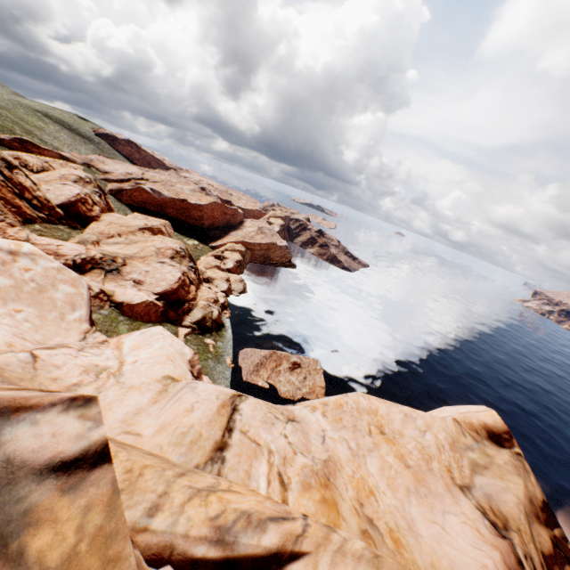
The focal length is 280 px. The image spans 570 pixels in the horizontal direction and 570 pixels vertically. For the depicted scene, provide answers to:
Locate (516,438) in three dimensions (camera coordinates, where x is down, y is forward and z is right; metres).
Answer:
(26.04, 48.31, 39.18)

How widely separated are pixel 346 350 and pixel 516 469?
142 ft

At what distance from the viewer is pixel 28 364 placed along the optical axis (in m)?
9.15

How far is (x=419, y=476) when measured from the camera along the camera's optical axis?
32.9 ft

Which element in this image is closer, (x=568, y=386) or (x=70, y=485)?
(x=70, y=485)

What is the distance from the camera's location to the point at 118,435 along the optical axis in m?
7.95

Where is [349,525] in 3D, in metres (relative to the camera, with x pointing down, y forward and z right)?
(5.87, 6.95, 1.57)

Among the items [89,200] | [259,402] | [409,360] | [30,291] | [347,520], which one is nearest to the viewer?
[347,520]

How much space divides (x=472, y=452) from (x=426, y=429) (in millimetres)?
2269

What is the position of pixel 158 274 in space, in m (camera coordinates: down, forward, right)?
(-1.55, 43.00, -19.15)

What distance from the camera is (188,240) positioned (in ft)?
239

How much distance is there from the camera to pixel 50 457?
3.54 metres

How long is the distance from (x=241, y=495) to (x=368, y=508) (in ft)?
13.0

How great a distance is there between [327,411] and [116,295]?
115ft

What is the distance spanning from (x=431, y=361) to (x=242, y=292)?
4492cm

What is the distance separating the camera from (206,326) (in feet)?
143

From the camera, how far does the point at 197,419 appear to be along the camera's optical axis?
8109 millimetres

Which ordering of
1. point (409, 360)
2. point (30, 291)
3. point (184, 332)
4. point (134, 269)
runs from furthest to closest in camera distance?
point (409, 360), point (134, 269), point (184, 332), point (30, 291)

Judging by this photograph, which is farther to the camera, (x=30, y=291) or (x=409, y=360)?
(x=409, y=360)

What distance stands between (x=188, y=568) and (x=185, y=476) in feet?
5.08

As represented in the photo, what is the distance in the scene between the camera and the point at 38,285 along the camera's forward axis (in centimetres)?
1340

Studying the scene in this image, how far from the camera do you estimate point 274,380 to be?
41.1m
